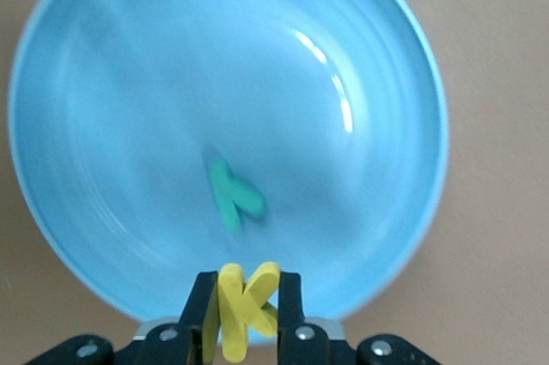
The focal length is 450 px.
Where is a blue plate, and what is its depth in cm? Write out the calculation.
Pixel: (133, 56)
Opposite edges: (8, 115), (446, 107)
Span in the image = √((446 − 8)² + (115 − 107)²) = 438 px
Actual span ≈ 19.6 cm
Depth = focal length × actual span ÷ span in the image = 450 × 19.6 ÷ 438 = 20.1 cm
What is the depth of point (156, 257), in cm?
22.7
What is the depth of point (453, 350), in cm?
23.5
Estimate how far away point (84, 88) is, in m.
0.21
